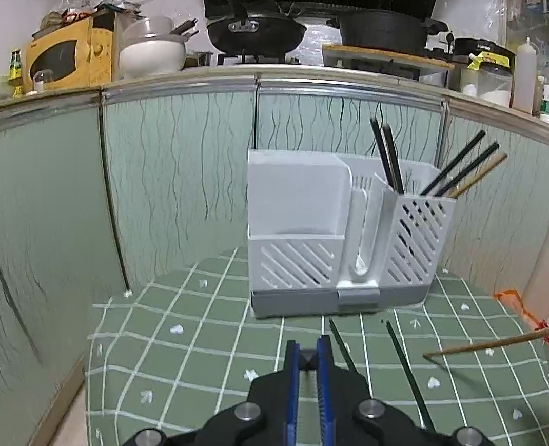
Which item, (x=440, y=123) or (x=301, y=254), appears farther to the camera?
(x=440, y=123)

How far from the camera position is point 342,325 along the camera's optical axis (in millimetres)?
361

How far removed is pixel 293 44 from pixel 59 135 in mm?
747

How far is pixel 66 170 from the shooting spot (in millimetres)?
675

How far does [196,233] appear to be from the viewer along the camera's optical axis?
2.891ft

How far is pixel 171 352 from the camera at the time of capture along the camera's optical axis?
312 millimetres

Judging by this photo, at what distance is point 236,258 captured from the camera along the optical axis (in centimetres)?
50.5

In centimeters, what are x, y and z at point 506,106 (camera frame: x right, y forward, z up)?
(60.7, 64.5, 34.9)

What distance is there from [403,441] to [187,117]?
2.663 feet

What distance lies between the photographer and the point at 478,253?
0.758 m

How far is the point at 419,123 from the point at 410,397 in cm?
63.2

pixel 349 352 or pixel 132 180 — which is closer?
pixel 349 352

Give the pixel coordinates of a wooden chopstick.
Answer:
(500, 343)

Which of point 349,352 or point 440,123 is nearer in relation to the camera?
point 349,352

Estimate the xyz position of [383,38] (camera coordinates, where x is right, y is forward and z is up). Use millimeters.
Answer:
(307, 802, 577)

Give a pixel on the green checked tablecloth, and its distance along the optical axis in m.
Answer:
(202, 339), 0.333 m

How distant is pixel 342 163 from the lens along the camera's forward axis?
0.333 m

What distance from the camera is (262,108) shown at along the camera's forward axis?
2.385 feet

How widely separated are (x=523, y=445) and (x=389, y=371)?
0.577 feet
